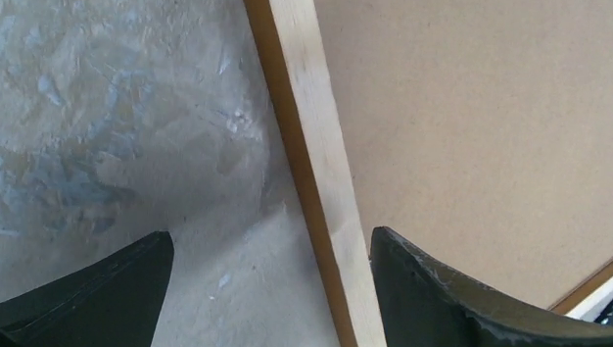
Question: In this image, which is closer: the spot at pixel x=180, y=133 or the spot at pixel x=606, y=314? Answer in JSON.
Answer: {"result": "spot at pixel x=180, y=133"}

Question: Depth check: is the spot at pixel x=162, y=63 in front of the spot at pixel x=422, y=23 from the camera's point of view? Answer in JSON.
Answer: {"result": true}

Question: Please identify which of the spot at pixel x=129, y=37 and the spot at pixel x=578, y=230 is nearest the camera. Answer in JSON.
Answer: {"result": "spot at pixel x=129, y=37"}

